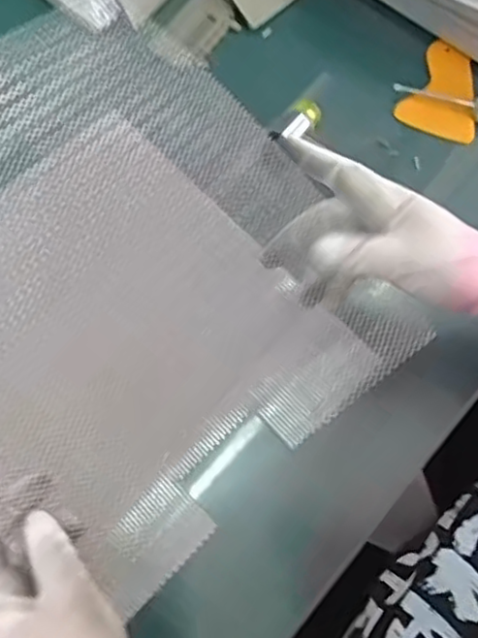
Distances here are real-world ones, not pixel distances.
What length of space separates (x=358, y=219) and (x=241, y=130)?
0.324 feet

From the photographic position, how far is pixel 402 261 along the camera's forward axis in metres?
0.404

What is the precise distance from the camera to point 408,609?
1.074ft

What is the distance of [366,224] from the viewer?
16.87 inches

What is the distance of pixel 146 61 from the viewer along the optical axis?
453mm

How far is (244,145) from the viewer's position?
17.82 inches

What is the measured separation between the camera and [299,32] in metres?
0.705

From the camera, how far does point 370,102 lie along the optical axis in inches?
28.79

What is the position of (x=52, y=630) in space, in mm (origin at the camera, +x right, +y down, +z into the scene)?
(-92, 154, 355)

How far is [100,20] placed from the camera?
2.083 ft

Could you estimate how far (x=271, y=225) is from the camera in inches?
17.76

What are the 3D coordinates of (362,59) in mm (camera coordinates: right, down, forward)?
(129, -271, 696)

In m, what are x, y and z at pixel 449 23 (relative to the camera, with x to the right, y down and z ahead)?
(0.186, -0.262, 0.588)
